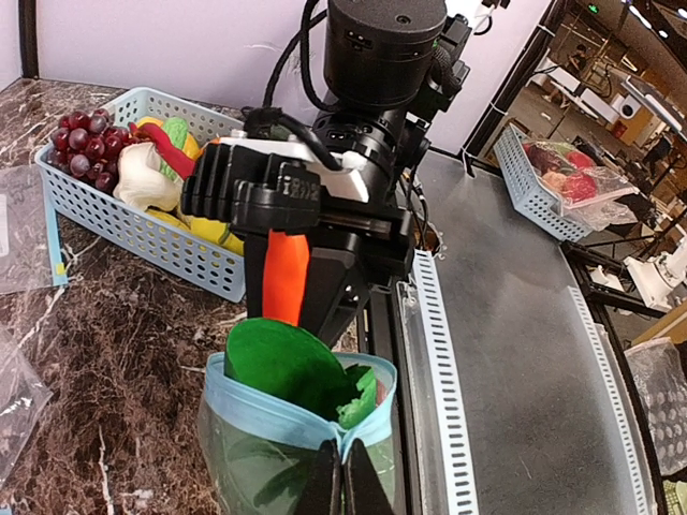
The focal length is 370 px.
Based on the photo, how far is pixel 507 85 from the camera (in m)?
0.64

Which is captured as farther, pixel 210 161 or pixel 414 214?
pixel 414 214

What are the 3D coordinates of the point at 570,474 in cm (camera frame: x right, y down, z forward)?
(31.0, 28.3, 35.6)

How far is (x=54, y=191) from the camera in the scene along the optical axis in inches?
12.98

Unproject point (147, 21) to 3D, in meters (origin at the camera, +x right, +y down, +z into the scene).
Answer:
(-0.358, -0.454, 0.541)

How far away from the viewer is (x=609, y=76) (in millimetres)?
537

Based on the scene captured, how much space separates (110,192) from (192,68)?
1.477 feet

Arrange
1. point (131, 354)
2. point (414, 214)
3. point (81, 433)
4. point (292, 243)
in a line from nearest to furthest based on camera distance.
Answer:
point (292, 243)
point (81, 433)
point (131, 354)
point (414, 214)

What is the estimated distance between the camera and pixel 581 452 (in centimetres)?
38.3

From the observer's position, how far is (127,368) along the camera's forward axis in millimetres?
292

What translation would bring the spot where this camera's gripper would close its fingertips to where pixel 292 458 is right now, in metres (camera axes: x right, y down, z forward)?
(-0.014, 0.002, 0.000)

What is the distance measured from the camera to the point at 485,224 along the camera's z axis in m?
0.65

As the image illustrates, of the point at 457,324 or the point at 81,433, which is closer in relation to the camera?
the point at 81,433

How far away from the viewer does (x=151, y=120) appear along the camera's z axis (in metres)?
0.45

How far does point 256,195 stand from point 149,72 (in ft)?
2.38

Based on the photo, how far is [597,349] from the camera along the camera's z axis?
21.04 inches

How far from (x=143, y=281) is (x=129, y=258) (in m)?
0.04

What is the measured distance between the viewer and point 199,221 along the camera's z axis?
314 mm

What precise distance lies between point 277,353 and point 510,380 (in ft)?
1.36

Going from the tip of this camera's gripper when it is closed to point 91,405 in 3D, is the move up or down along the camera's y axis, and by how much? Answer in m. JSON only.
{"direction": "down", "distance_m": 0.074}

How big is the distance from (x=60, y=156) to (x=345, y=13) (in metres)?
0.31

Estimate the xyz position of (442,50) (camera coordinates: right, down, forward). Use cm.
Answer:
(7.5, -14.4, 21.9)

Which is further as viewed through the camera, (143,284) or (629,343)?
(629,343)

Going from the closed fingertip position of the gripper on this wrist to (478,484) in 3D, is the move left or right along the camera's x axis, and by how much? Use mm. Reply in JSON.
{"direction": "right", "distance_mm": 151}

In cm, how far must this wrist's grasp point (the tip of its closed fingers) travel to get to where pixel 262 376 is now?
4.2

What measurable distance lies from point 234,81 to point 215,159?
0.66m

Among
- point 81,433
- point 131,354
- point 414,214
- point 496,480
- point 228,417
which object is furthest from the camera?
point 414,214
